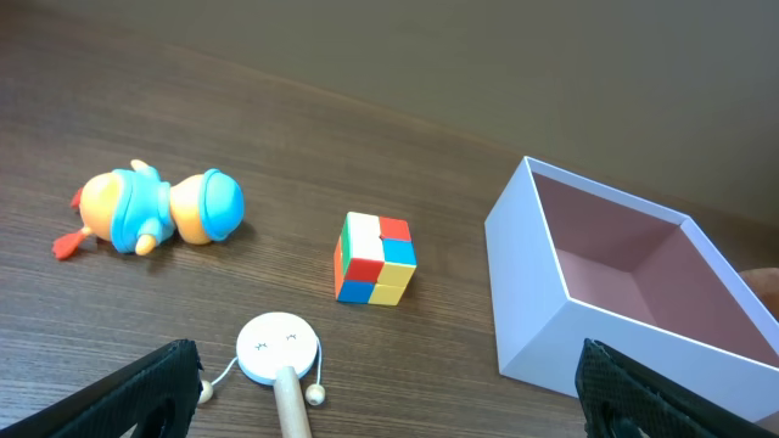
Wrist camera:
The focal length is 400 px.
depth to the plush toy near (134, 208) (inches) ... 10.4
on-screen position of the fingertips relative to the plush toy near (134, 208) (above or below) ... below
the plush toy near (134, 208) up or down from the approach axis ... down
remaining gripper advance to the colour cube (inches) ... 6.6
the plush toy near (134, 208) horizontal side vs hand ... left
